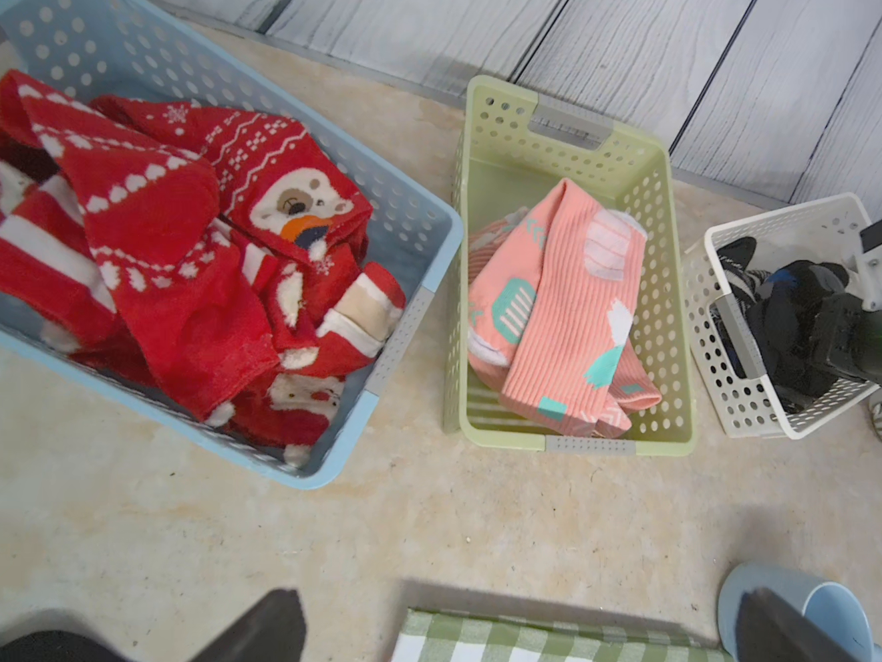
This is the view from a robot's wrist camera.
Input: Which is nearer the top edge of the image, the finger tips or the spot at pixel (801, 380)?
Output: The spot at pixel (801, 380)
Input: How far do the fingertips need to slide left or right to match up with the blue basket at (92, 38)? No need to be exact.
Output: Left: 29 centimeters
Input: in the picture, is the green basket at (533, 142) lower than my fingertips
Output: No
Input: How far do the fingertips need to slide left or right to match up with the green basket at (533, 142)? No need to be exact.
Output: Right: 3 centimeters
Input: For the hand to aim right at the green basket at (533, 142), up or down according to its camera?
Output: Up
